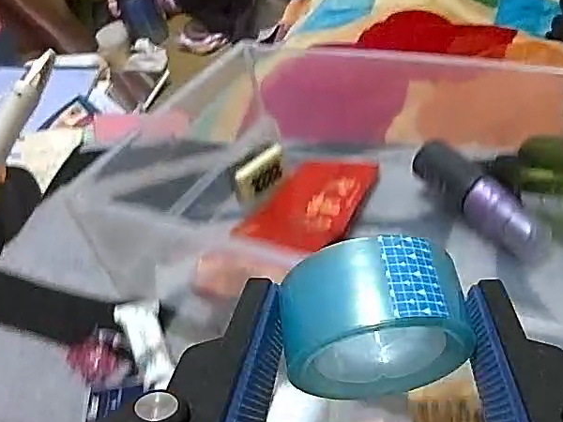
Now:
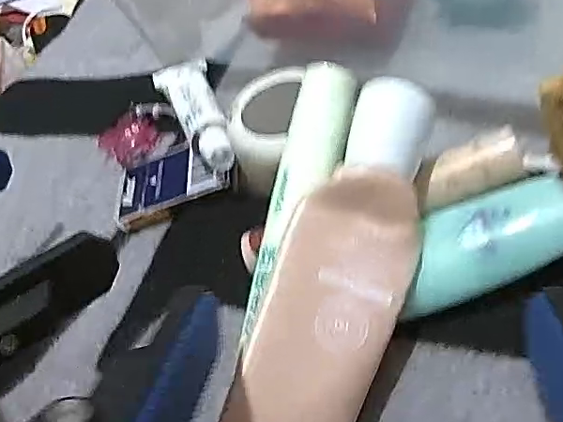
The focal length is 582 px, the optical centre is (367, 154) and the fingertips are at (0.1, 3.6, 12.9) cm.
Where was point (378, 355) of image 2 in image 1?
out of view
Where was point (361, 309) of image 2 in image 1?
out of view
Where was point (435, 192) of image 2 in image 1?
out of view
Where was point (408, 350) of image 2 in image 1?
out of view
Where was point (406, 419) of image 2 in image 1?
out of view
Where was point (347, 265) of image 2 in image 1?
out of view
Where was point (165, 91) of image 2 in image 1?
[124, 326]
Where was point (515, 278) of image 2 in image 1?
out of view
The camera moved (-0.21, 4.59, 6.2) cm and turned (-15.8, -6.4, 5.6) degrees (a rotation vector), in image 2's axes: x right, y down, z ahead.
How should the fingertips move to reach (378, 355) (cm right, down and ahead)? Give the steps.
Same point in image 1: out of view, so can't triangulate
Depth by eye ≈ 13.0 cm
Right of the camera ≈ 0.3 cm
Down from the camera ≈ 4.7 cm
From the fingertips = (right, down, depth) - fingertips = (0.3, 4.7, 13.0) - (0.1, 3.6, 12.9) = (0.2, 1.1, 0.1) cm
Would the fingertips close on that exact spot? maybe
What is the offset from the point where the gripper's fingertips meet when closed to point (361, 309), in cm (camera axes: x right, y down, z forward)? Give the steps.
Same point in image 1: out of view, so can't triangulate
Depth by eye ≈ 13.1 cm
Right of the camera = (x - centre x) × depth / focal length = (361 - 367) × 13.1 / 582 = -0.1 cm
Down from the camera = (y - centre y) × depth / focal length = (309 - 154) × 13.1 / 582 = 3.5 cm
From the fingertips = (right, down, depth) - fingertips = (-0.1, 3.5, 13.1) - (0.1, 3.6, 12.9) = (-0.2, -0.1, 0.2) cm
Would the fingertips close on that exact spot? yes
